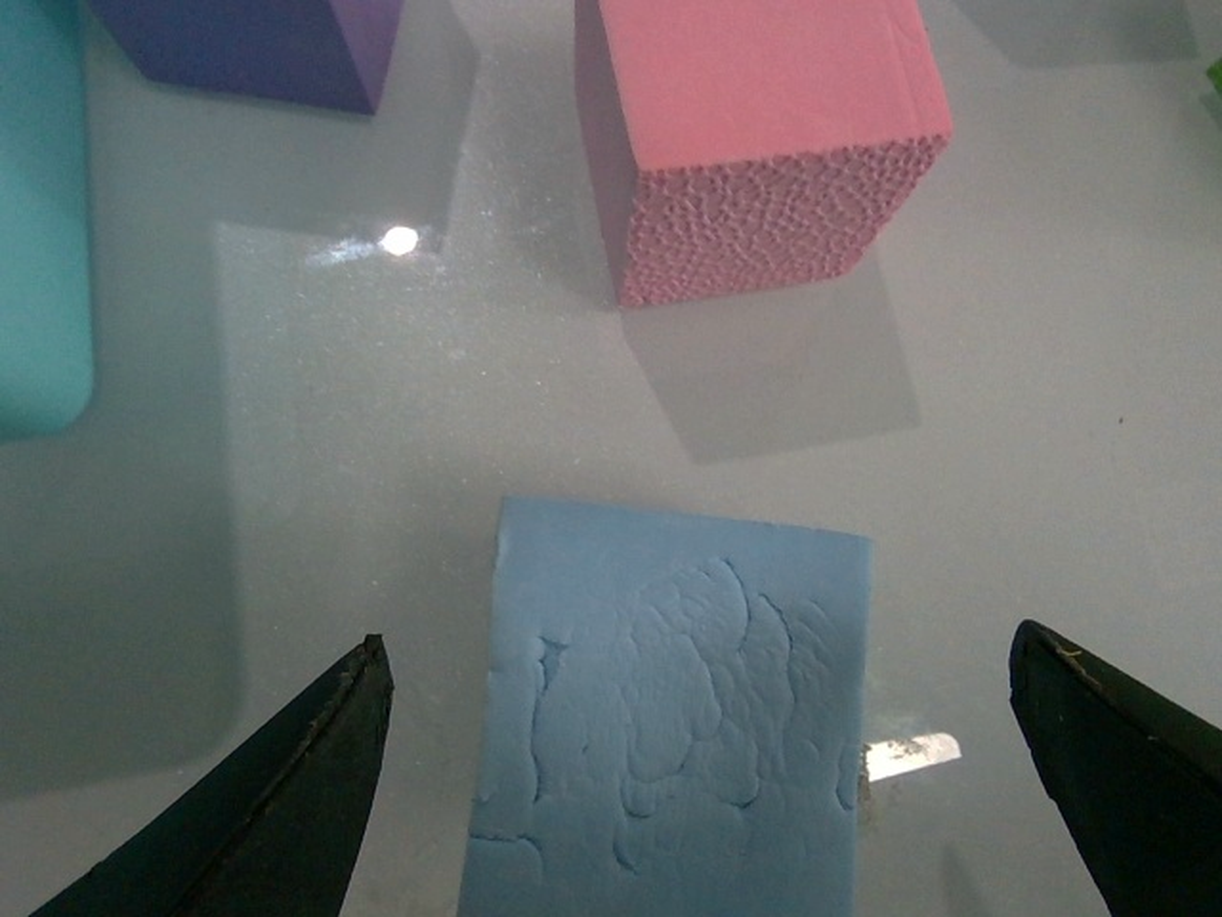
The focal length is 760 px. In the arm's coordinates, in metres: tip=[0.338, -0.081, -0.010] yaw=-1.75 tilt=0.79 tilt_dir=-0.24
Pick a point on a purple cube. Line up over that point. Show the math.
Purple cube: pixel (312, 52)
Spot straight below the gripper: (662, 635)
Offset right in the image ≈ -0.078 m
Offset up in the image ≈ 0.132 m
Image right, in the arm's axes = (cos(yaw), sin(yaw)) = (cos(-1.75), sin(-1.75)) = (-0.178, -0.984)
Image up, in the arm's axes = (-sin(yaw), cos(yaw)) = (0.984, -0.178)
Move = offset right × image right + offset up × image up = -0.078 × (-0.178, -0.984) + 0.132 × (0.984, -0.178) = (0.144, 0.053) m
Target = tip + move = (0.338, -0.081) + (0.144, 0.053) = (0.482, -0.028) m
Length of the move = √(0.144² + 0.053²) = 0.153 m
Lined up to begin with (within 0.02 m)? 0.153 ≥ 0.02, so no
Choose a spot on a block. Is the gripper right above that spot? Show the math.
Block: pixel (673, 726)
Spot straight below the gripper: (662, 635)
Offset right in the image ≈ 0.002 m
Offset up in the image ≈ -0.014 m
Image right, in the arm's axes = (cos(yaw), sin(yaw)) = (cos(-1.75), sin(-1.75)) = (-0.178, -0.984)
Image up, in the arm's axes = (-sin(yaw), cos(yaw)) = (0.984, -0.178)
Move = offset right × image right + offset up × image up = 0.002 × (-0.178, -0.984) + (-0.014) × (0.984, -0.178) = (-0.014, 0.001) m
Target = tip + move = (0.338, -0.081) + (-0.014, 0.001) = (0.324, -0.080) m
Length of the move = √((-0.014)² + 0.001²) = 0.014 m
Lined up (within 0.02 m)? 0.014 < 0.02, so yes
